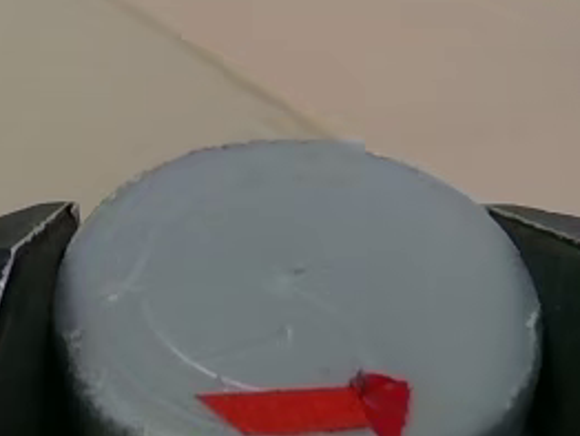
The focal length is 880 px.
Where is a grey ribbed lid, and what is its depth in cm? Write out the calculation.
Position in the image: (297, 317)
Edge pixels: (63, 345), (536, 345)
Size in the image = 536 - 63 = 473 px
True size ≈ 4.2 cm
Distance from the camera = focal length * true size / size in the image = 880 * 4.2 / 473 = 7.8 cm
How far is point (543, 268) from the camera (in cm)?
8.4
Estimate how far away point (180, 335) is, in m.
0.077
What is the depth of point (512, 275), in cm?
8.3
